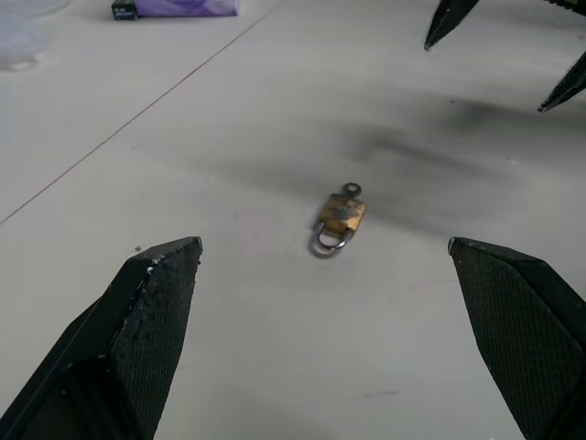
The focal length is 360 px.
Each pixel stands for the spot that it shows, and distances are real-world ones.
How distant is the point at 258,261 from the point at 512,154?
20.0cm

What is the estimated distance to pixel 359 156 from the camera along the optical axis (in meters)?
0.257

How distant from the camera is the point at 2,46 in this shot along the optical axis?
376 millimetres

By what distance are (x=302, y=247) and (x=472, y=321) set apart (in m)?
0.122

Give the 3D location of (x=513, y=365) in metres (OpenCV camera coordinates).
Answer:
(0.045, 0.030, 0.073)

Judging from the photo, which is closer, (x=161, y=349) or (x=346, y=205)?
(x=161, y=349)

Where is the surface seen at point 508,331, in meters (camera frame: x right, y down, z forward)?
(0.045, 0.023, 0.075)

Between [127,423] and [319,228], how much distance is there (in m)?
0.157

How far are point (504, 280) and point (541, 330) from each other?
13mm

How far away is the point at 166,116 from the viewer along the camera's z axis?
0.296m

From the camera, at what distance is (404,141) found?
267mm

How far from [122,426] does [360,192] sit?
0.634 feet

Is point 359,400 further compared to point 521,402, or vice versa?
point 359,400

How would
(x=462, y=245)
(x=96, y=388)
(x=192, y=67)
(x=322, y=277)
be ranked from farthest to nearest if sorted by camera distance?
(x=192, y=67)
(x=322, y=277)
(x=462, y=245)
(x=96, y=388)

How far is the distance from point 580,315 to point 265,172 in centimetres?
20.3

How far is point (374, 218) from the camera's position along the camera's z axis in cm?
22.0

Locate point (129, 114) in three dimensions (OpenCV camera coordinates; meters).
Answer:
(-0.137, -0.090, 0.301)

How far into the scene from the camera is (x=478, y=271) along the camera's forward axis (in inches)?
3.42

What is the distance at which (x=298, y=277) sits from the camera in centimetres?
19.3

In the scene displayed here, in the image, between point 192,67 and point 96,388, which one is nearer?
point 96,388

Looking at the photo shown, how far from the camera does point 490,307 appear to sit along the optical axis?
0.082 metres

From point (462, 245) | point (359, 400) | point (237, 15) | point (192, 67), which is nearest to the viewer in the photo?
point (462, 245)

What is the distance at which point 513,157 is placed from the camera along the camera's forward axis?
0.257 meters
